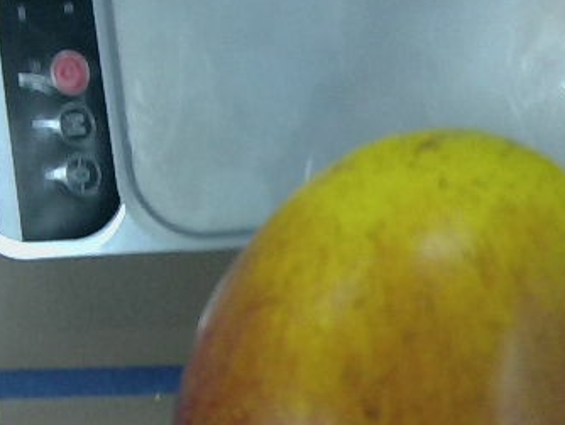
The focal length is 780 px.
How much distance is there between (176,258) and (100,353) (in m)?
0.043

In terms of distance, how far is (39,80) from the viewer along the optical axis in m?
0.233

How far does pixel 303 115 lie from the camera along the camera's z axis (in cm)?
21.1

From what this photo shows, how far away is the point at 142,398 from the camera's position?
26.8 centimetres

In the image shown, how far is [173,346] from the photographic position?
0.867 feet

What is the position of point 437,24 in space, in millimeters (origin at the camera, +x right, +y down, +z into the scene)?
(41, -49, 204)

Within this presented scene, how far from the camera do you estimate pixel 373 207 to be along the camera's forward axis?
0.407 feet

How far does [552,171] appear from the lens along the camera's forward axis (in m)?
0.145

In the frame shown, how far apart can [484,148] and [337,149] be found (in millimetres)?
78

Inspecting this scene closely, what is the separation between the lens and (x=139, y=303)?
263mm

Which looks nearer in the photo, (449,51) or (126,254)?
(449,51)

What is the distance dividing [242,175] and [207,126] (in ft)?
0.054

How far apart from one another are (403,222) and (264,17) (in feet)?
0.345

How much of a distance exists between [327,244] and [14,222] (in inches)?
5.83

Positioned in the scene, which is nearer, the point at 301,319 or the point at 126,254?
the point at 301,319

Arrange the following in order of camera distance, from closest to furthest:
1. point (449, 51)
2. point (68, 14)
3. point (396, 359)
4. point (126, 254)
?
point (396, 359), point (449, 51), point (68, 14), point (126, 254)

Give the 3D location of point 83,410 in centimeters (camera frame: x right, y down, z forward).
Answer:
(-6.8, 6.7, 27.1)

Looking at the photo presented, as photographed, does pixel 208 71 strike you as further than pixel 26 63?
No

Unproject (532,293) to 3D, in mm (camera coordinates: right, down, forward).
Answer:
(39, 13, 120)

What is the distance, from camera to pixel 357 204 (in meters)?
0.125

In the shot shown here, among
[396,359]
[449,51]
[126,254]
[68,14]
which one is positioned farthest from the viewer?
[126,254]

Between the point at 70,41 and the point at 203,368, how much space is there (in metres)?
0.138

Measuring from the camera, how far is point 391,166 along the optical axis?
0.131 m
